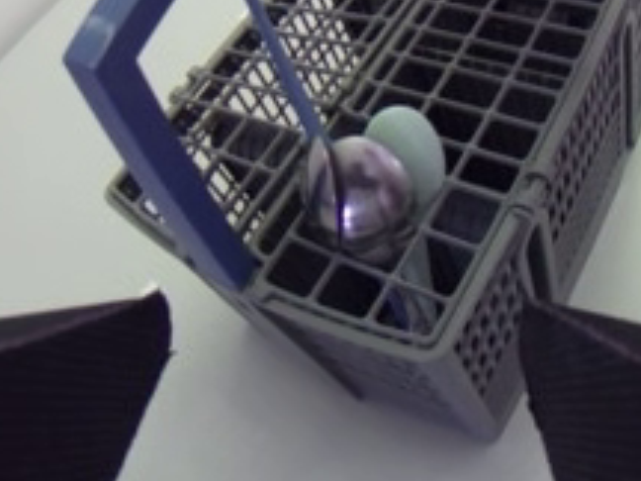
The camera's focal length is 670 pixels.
Q1. the depth at point [191, 440] (centimetres)?
A1. 31.9 cm.

Q2. how far is point [360, 197] from point [158, 173] in real life
I need it in centimetres.
A2. 5.4 cm.

Q3. Estimate depth: point [431, 328]. I need it in centimetres.
A3. 18.5 cm.

Q4. Point [494, 40] and point [360, 197]: which is further from the camera?
A4. Point [494, 40].

